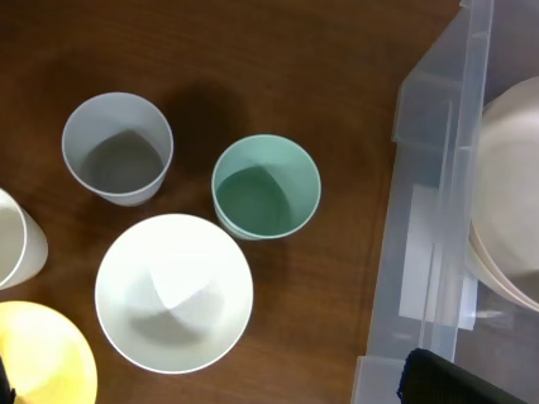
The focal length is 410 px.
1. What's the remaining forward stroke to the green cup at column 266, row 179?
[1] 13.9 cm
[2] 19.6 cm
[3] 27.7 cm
3
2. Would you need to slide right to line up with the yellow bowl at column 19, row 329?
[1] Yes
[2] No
2
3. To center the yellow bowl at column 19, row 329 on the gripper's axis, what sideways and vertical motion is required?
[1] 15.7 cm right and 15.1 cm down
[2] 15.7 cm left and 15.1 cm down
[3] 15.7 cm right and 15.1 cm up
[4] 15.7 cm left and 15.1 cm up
2
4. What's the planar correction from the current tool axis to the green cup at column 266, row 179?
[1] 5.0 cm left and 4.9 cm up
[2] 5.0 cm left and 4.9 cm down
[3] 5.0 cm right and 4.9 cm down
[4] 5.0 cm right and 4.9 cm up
3
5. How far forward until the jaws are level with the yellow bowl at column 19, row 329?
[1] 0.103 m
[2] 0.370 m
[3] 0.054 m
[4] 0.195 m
4
